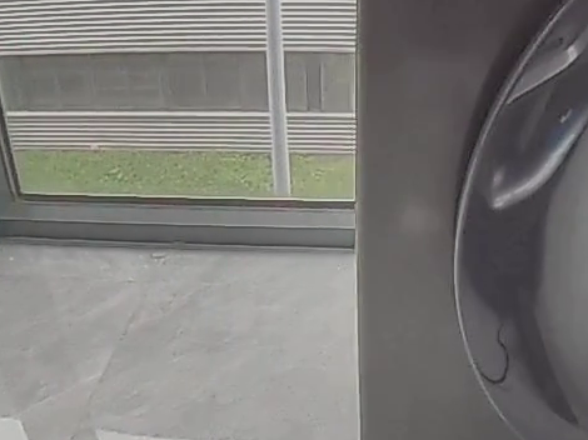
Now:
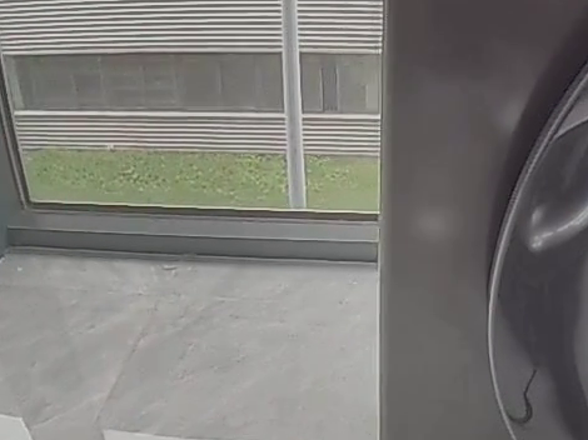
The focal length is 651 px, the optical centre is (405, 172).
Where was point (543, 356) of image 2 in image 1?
[510, 317]
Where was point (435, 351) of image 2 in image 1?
[410, 309]
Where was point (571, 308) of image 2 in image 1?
[534, 269]
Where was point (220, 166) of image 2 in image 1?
[206, 156]
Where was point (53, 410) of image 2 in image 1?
[45, 392]
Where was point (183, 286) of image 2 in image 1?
[171, 273]
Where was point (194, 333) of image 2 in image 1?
[182, 317]
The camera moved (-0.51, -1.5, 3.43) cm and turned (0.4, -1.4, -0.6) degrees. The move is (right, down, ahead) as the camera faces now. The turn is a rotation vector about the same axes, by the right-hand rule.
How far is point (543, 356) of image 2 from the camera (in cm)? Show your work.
In image 1: (510, 317)
Lens distortion: too large to triangulate
Depth ≈ 33.5 cm
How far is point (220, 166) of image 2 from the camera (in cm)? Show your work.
In image 1: (206, 156)
Lens distortion: small
Corrected for the turn = (206, 156) rotated by (-0.4, 1.4, 0.6) degrees = (223, 159)
Disparity in y = 159 - 166 = -7 px, too small to triangulate
Depth ≈ 116.3 cm
